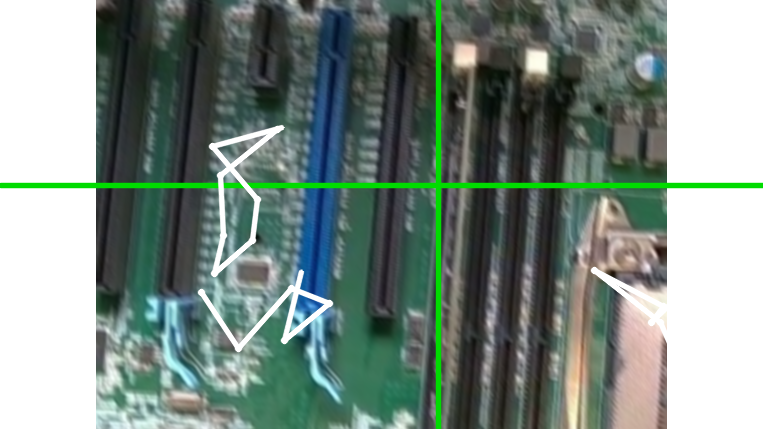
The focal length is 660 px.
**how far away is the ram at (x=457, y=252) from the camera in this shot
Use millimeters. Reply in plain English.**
Looks like 201 mm.

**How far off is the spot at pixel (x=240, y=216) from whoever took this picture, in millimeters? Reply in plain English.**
Somewhere near 203 mm.

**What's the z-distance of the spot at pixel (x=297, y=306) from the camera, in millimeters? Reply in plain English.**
Approximately 191 mm.

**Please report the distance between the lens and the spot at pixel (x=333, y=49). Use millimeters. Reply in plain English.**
I'd say 197 mm.

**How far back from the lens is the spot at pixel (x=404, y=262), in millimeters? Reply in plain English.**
202 mm, roughly.

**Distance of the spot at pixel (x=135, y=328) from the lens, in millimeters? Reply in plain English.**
Approximately 200 mm.

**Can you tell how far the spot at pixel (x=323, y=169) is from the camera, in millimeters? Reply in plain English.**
I'd estimate 196 mm.

